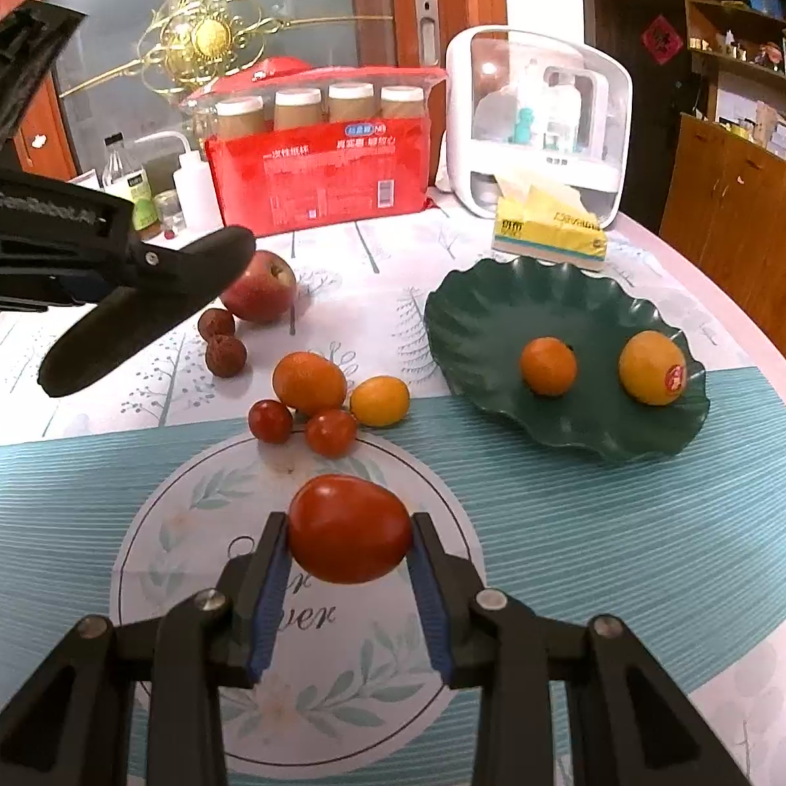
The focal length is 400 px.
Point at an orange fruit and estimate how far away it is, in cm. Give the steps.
Position in the image: (308, 383)
Opposite edges: (275, 367), (344, 399)
Apparent span = √((344 − 275)² + (399 − 367)²) = 76 px
Actual span ≈ 4.6 cm
Distance = focal length × actual span ÷ apparent span = 400 × 4.6 ÷ 76 = 24.2 cm
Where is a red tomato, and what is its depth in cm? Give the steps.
Position in the image: (348, 528)
Opposite edges: (289, 529), (411, 529)
Apparent span = 411 − 289 = 122 px
Actual span ≈ 3.5 cm
Distance = focal length × actual span ÷ apparent span = 400 × 3.5 ÷ 122 = 11.5 cm
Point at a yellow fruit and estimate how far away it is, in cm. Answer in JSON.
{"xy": [651, 365], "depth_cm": 21.4}
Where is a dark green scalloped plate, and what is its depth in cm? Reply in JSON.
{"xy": [479, 317], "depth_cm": 31.2}
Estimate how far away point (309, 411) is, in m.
0.24
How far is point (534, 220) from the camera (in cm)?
36.9
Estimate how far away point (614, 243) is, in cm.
43.6
